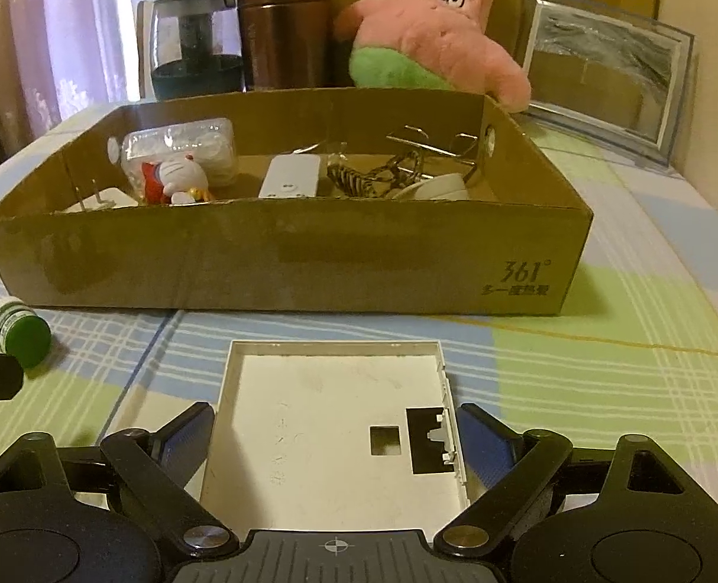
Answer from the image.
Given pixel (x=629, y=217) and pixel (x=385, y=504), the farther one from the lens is pixel (x=629, y=217).
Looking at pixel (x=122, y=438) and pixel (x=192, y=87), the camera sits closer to pixel (x=122, y=438).
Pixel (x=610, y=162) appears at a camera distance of 410 mm.
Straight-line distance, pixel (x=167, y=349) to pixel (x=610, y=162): 453 mm.
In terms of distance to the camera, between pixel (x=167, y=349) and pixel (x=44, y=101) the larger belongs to pixel (x=44, y=101).
